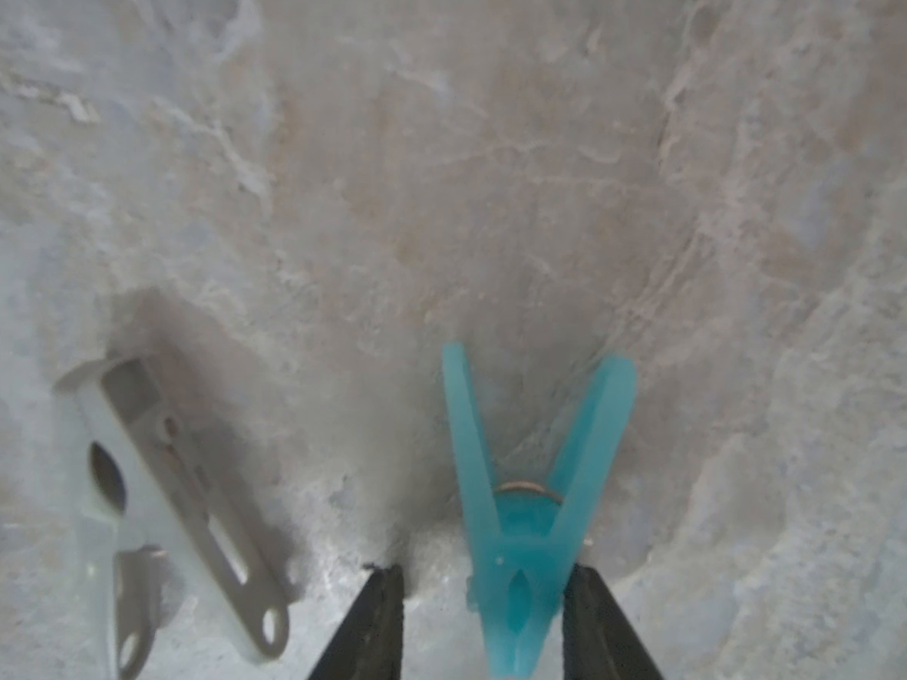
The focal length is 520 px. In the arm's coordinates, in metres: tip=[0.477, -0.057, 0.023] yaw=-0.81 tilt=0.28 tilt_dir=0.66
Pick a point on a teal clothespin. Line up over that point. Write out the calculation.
Teal clothespin: at (526, 508)
Where the gripper would land: (484, 591)
Gap right in the picture ≈ 0.007 m
Gap up in the picture ≈ 0.018 m
Picture right, in the arm's axes = (cos(yaw), sin(yaw)) = (cos(-0.81), sin(-0.81)) = (0.689, -0.724)
Picture up, in the arm's axes = (-sin(yaw), cos(yaw)) = (0.724, 0.689)
Move = gap right × picture right + gap up × picture up = 0.007 × (0.689, -0.724) + 0.018 × (0.724, 0.689) = (0.018, 0.007) m
Target = tip + move = (0.477, -0.057) + (0.018, 0.007) = (0.495, -0.050) m
Distance to move = √(0.018² + 0.007²) = 0.019 m
Lined up before the move (within 0.02 m)? 0.019 < 0.02, so yes
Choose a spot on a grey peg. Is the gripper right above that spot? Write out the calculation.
Grey peg: at (166, 508)
Where the gripper would land: (484, 591)
Gap right in the picture ≈ -0.051 m
Gap up in the picture ≈ 0.021 m
Picture right, in the arm's axes = (cos(yaw), sin(yaw)) = (cos(-0.81), sin(-0.81)) = (0.689, -0.724)
Picture up, in the arm's axes = (-sin(yaw), cos(yaw)) = (0.724, 0.689)
Move = gap right × picture right + gap up × picture up = -0.051 × (0.689, -0.724) + 0.021 × (0.724, 0.689) = (-0.020, 0.051) m
Target = tip + move = (0.477, -0.057) + (-0.020, 0.051) = (0.457, -0.006) m
Distance to move = √((-0.020)² + 0.051²) = 0.055 m
Lined up (within 0.02 m)? 0.055 ≥ 0.02, so no
